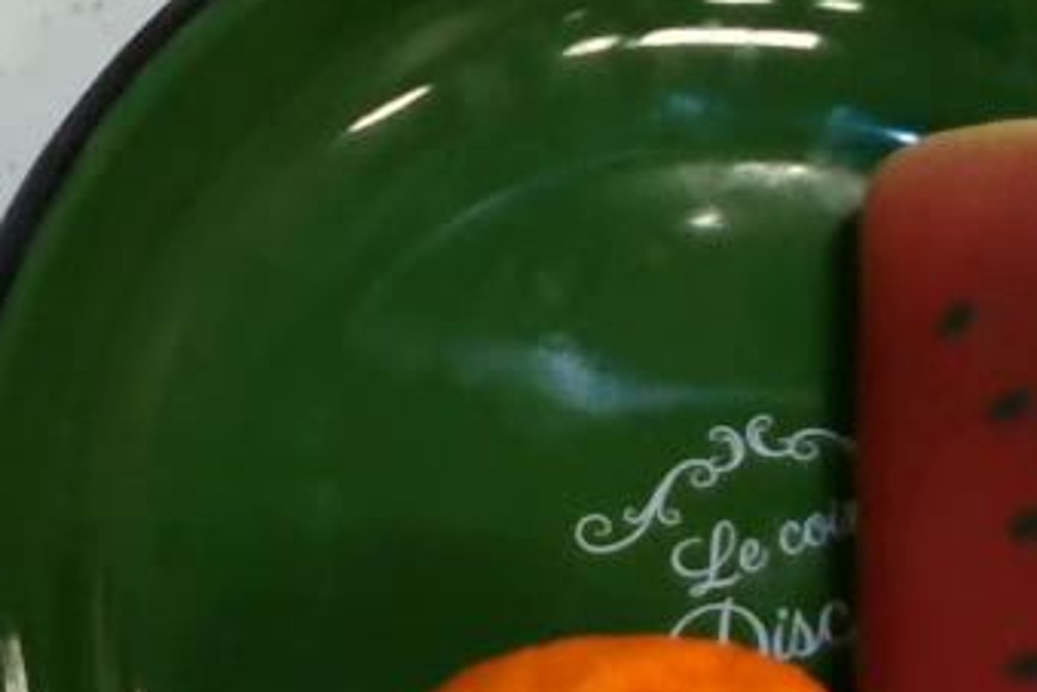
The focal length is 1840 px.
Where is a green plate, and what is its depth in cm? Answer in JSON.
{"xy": [405, 341], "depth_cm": 25.5}
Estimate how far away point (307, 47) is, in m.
0.244
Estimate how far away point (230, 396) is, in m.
0.249
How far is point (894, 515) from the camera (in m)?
0.240
